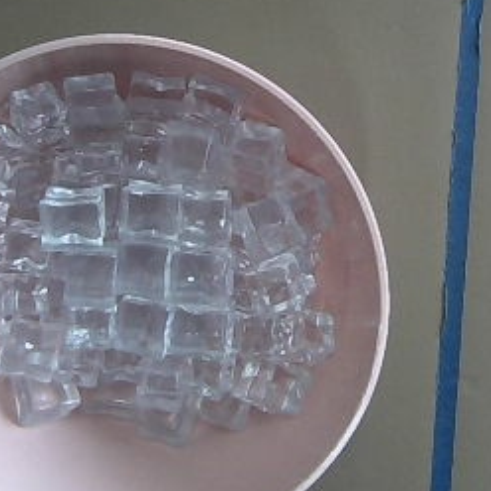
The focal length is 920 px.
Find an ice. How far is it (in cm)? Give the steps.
Pixel: (36, 107)
Edge pixels: (37, 84), (37, 145)
Apparent size = 145 - 84 = 61 px
True size ≈ 2.6 cm
Depth = focal length * true size / apparent size = 920 * 2.6 / 61 = 39.2 cm
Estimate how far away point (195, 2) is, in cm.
42.9
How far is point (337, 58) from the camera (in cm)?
43.1
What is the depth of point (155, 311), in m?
0.385
